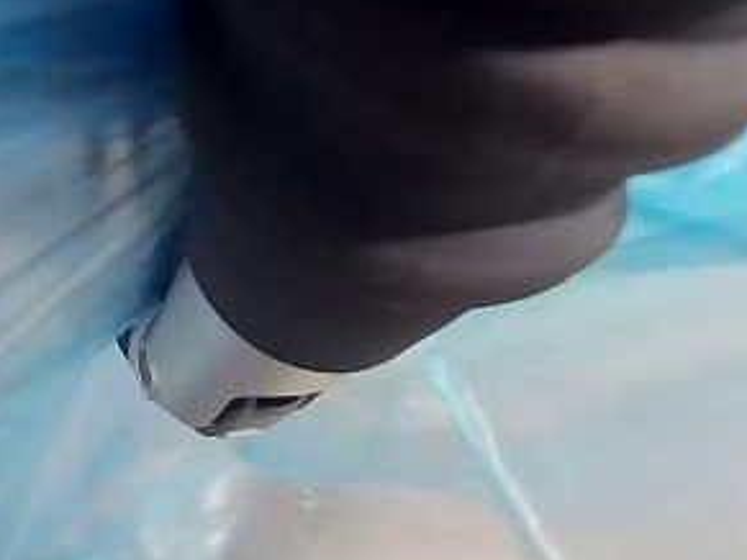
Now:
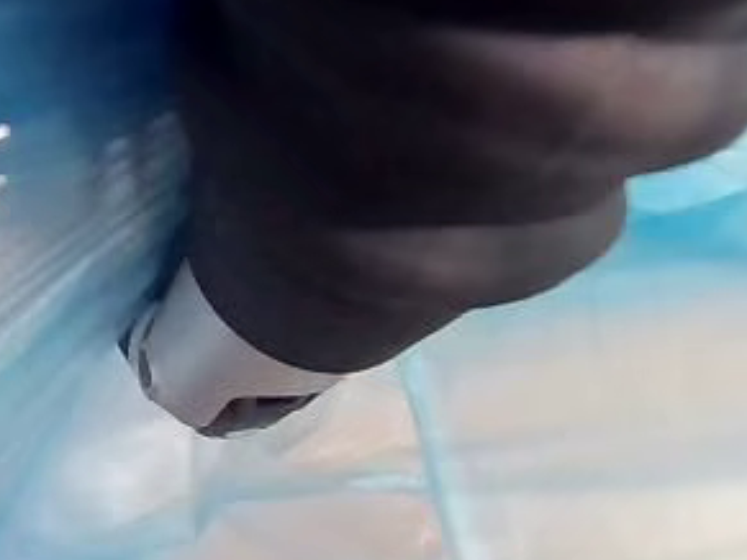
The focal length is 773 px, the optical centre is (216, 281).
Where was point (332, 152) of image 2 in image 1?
moved
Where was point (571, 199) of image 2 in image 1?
on the gripper
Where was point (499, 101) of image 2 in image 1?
on the gripper
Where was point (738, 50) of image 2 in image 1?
on the gripper
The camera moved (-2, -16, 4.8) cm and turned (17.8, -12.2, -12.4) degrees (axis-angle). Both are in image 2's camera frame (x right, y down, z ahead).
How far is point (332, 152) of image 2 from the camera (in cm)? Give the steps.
Same point in image 1: it moved, so can't triangulate
Estimated depth: about 9.3 cm
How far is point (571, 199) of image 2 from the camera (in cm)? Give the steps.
Same point in image 1: it moves with the camera, so can't triangulate
Estimated depth: about 9.0 cm
